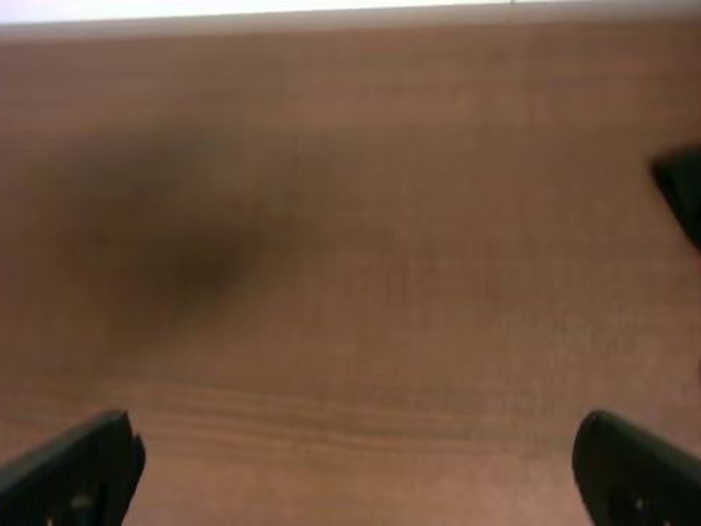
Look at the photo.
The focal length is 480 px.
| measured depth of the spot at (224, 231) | 39.2cm. |
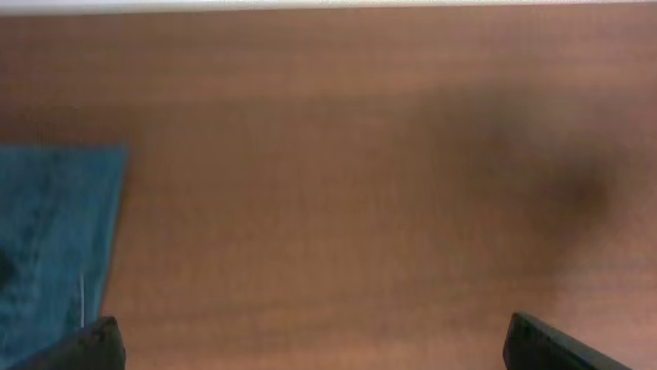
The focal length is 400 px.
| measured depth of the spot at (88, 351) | 7.9cm. |
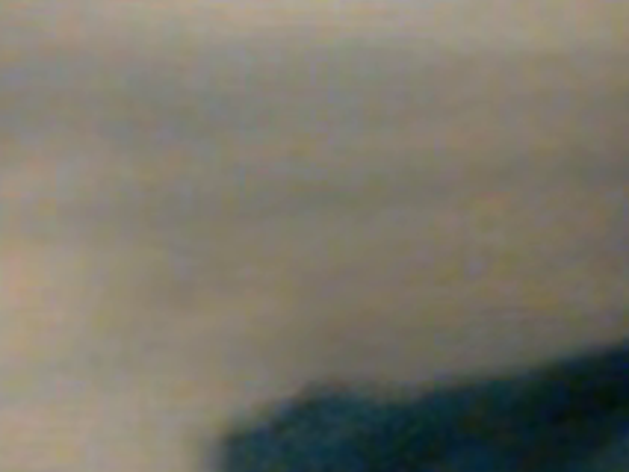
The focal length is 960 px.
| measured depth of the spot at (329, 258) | 31.4cm. |
